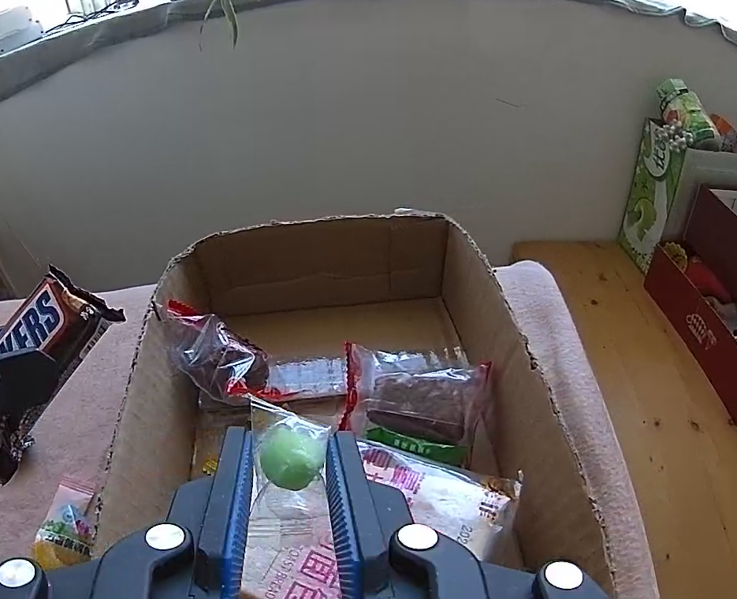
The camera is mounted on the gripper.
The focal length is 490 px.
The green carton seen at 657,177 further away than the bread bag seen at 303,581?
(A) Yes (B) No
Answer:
A
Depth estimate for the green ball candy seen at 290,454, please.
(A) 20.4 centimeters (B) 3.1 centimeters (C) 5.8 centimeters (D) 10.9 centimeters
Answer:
D
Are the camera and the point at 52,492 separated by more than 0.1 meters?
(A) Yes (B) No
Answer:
A
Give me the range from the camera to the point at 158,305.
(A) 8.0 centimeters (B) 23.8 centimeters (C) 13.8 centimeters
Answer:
B
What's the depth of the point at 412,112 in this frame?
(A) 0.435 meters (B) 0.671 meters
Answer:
B
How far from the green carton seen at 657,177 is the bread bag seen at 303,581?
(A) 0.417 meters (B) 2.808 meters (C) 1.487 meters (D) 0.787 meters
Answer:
D
